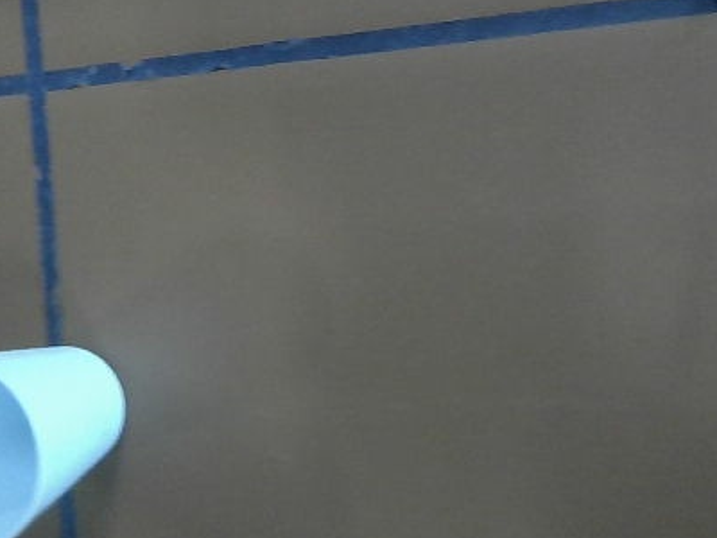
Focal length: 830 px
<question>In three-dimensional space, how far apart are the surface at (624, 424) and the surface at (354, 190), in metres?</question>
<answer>0.147 m</answer>
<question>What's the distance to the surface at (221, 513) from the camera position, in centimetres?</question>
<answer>39.1 cm</answer>
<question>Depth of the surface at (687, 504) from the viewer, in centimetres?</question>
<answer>34.2 cm</answer>
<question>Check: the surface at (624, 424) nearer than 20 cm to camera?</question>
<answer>no</answer>
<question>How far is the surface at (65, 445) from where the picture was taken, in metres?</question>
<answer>0.337 m</answer>
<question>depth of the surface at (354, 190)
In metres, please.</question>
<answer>0.363 m</answer>
